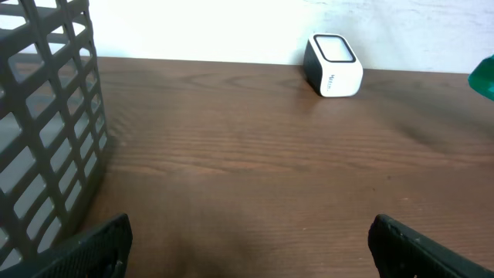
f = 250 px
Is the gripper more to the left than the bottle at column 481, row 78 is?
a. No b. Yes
b
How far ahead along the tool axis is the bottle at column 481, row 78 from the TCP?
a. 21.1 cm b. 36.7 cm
a
